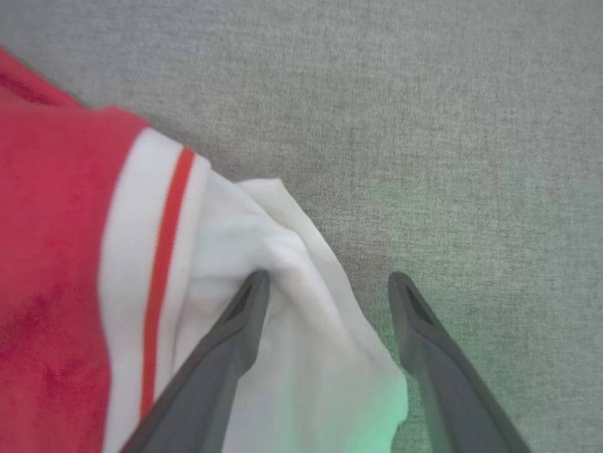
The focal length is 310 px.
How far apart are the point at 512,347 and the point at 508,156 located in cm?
7.3

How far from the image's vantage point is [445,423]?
6.1cm

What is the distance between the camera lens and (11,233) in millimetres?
89

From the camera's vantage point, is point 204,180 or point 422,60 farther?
point 422,60

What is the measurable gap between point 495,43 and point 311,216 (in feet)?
0.375

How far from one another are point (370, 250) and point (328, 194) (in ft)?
0.083

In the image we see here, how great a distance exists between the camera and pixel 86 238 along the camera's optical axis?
91 mm

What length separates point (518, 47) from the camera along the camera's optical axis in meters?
0.130

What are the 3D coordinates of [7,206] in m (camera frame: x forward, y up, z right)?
(0.090, 0.006, -0.082)

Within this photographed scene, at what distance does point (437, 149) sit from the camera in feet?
0.386

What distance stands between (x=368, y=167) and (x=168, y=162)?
67mm

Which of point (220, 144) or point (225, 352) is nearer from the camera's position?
point (225, 352)

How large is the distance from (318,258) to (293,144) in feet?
0.147

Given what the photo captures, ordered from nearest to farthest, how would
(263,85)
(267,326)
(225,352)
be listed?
1. (225,352)
2. (267,326)
3. (263,85)

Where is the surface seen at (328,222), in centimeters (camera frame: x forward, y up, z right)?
(11.1, 0.1, 1.0)

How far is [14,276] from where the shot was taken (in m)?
0.087

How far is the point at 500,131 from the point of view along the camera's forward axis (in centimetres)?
12.1

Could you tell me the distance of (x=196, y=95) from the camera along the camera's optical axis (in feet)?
0.385

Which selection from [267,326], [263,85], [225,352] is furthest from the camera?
[263,85]

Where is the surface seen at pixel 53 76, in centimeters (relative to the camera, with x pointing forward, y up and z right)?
(11.7, 5.5, -9.1)

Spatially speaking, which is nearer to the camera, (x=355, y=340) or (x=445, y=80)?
(x=355, y=340)

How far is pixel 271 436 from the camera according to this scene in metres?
0.092
